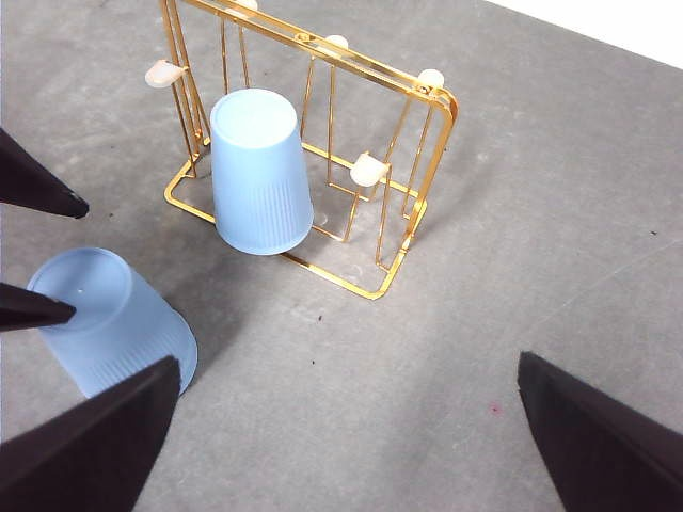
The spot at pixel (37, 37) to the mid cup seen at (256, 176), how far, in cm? 43.1 cm
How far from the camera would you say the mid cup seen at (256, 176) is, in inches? 12.7 in
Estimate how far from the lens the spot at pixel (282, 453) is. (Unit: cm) 35.4 cm
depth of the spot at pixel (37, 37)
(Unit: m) 0.559 m
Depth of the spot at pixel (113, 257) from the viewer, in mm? 273 mm
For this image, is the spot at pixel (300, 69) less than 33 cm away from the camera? no
